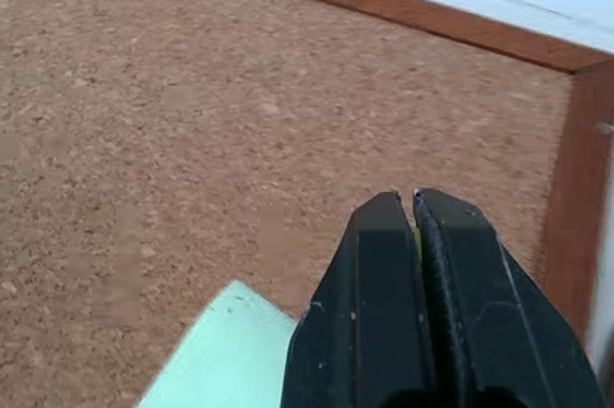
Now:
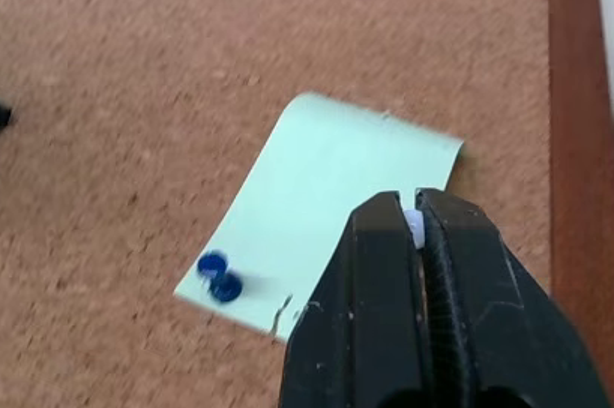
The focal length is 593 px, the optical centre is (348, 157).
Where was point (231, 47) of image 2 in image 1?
[172, 213]
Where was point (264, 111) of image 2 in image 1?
[183, 317]
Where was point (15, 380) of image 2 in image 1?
out of view
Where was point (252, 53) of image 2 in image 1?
[193, 226]
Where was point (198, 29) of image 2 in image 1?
[144, 180]
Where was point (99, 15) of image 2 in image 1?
[44, 142]
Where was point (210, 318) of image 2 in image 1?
out of view
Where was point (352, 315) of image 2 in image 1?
on the gripper
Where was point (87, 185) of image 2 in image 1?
out of view
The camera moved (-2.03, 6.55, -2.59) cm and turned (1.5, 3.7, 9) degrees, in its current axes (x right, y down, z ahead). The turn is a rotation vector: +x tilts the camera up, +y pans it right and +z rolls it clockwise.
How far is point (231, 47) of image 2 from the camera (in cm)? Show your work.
Same point in image 1: (172, 213)
Lens distortion: small
Corrected for the turn = (172, 213) rotated by (-1.5, -3.7, -9) degrees = (141, 261)
Shift in y = 261 - 47 = 214 px
Pixels from centre = 261 - 157 = 104 px
Depth = (focal length * move down - pixels from centre * move ahead) / shift = (593 * 6.55 - 104 * (-2.59)) / 214 = (3884.15 - (-269.36)) / 214 = 4153.51 / 214 = 19.4 cm
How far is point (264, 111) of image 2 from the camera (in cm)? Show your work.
Same point in image 1: (183, 317)
Lens distortion: small
Corrected for the turn = (183, 317) rotated by (-1.5, -3.7, -9) degrees = (169, 365)
Shift in y = 365 - 111 = 254 px
Pixels from centre = 365 - 157 = 208 px
Depth = (focal length * move down - pixels from centre * move ahead) / shift = (593 * 6.55 - 208 * (-2.59)) / 254 = (3884.15 - (-538.72)) / 254 = 4422.87 / 254 = 17.4 cm
